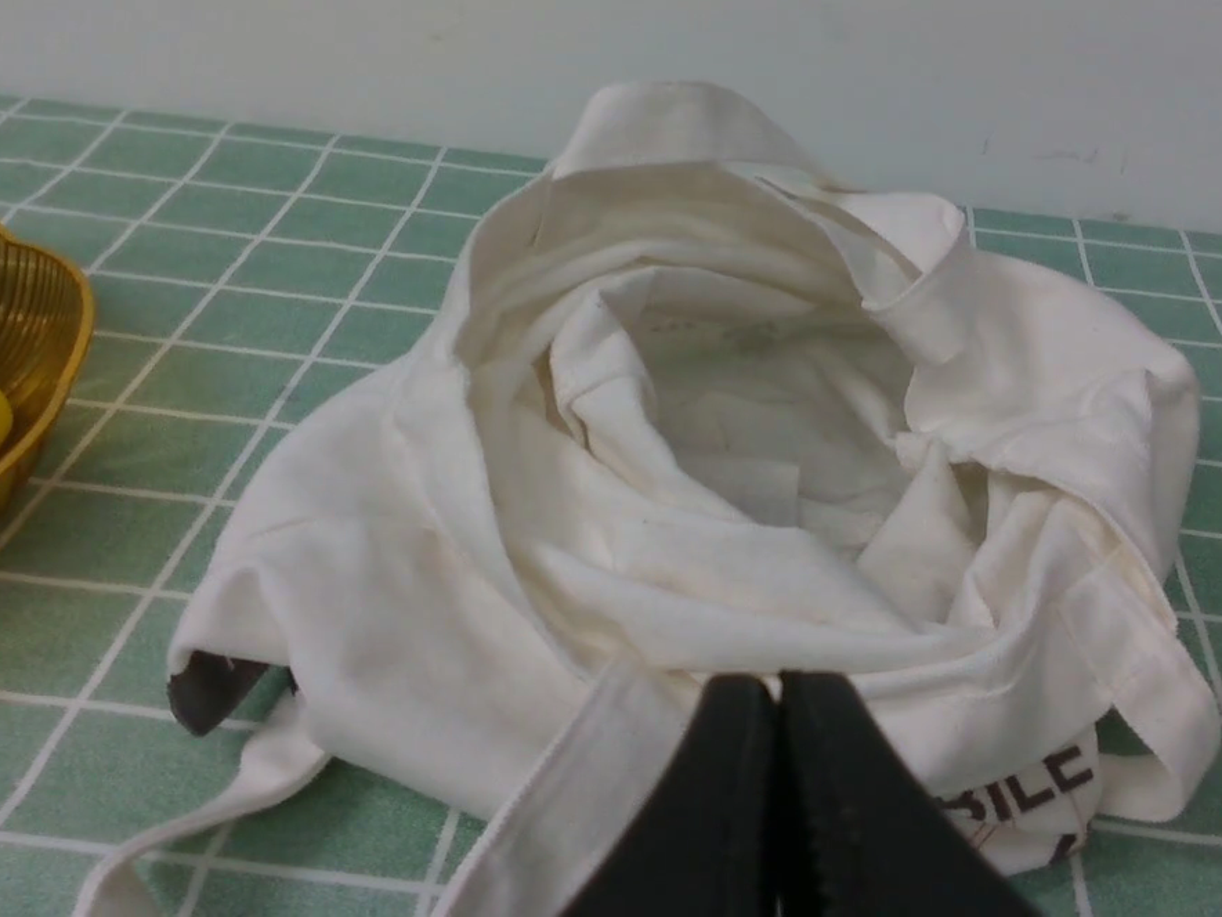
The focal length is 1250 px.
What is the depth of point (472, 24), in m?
0.524
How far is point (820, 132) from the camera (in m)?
0.549
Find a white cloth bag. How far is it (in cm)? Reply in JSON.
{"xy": [762, 437], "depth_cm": 37.5}
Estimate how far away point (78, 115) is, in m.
0.546
